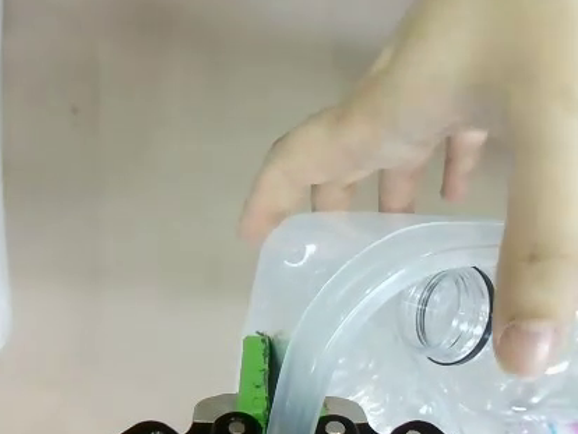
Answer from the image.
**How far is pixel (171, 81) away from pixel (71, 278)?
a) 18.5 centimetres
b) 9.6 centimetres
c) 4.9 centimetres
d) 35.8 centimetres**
a

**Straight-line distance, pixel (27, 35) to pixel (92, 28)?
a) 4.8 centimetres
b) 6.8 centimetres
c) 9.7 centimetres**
a

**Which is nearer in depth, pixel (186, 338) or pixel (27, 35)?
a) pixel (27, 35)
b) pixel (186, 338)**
a

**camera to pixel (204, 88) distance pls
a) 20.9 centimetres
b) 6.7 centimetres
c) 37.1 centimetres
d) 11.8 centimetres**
c

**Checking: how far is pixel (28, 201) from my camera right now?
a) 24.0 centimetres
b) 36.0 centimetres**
b

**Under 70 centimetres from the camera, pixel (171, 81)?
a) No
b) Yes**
b

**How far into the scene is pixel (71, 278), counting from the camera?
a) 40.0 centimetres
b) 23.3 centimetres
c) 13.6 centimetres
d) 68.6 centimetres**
a

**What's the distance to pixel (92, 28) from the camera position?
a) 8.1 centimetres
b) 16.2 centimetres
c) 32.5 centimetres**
c

